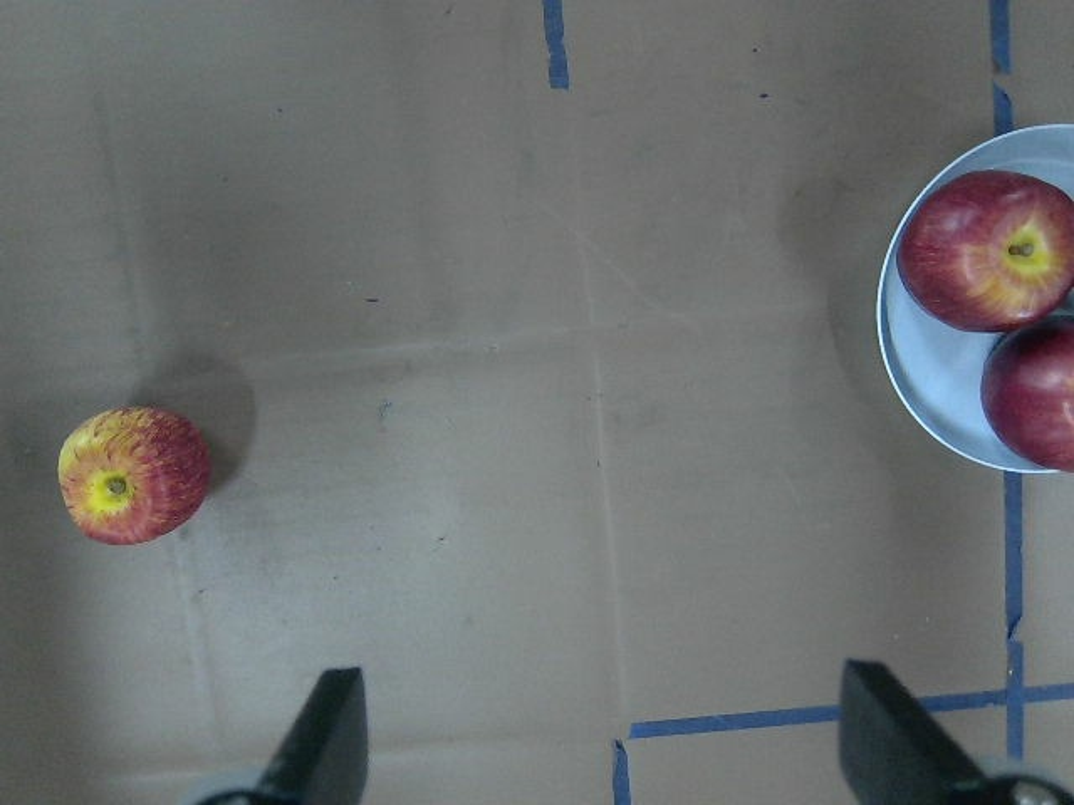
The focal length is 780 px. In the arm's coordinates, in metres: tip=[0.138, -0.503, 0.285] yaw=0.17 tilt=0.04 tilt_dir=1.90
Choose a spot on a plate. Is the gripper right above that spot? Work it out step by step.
Plate: pixel (933, 361)
Spot straight below the gripper: (569, 474)
Error right in the picture ≈ 0.202 m
Error up in the picture ≈ 0.061 m
Picture right, in the arm's axes = (cos(yaw), sin(yaw)) = (cos(0.17), sin(0.17)) = (0.986, 0.169)
Picture up, in the arm's axes = (-sin(yaw), cos(yaw)) = (-0.169, 0.986)
Move = error right × picture right + error up × picture up = 0.202 × (0.986, 0.169) + 0.061 × (-0.169, 0.986) = (0.189, 0.094) m
New position = tip + move = (0.138, -0.503) + (0.189, 0.094) = (0.327, -0.409) m
Length of the move = √(0.189² + 0.094²) = 0.211 m
Lined up (within 0.02 m)? 0.211 ≥ 0.02, so no
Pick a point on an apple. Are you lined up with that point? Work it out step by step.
Apple: pixel (131, 462)
Spot straight below the gripper: (569, 474)
Error right in the picture ≈ -0.217 m
Error up in the picture ≈ 0.019 m
Picture right, in the arm's axes = (cos(yaw), sin(yaw)) = (cos(0.17), sin(0.17)) = (0.986, 0.169)
Picture up, in the arm's axes = (-sin(yaw), cos(yaw)) = (-0.169, 0.986)
Move = error right × picture right + error up × picture up = -0.217 × (0.986, 0.169) + 0.019 × (-0.169, 0.986) = (-0.217, -0.018) m
New position = tip + move = (0.138, -0.503) + (-0.217, -0.018) = (-0.079, -0.521) m
Length of the move = √((-0.217)² + (-0.018)²) = 0.218 m
Lined up (within 0.02 m)? 0.218 ≥ 0.02, so no
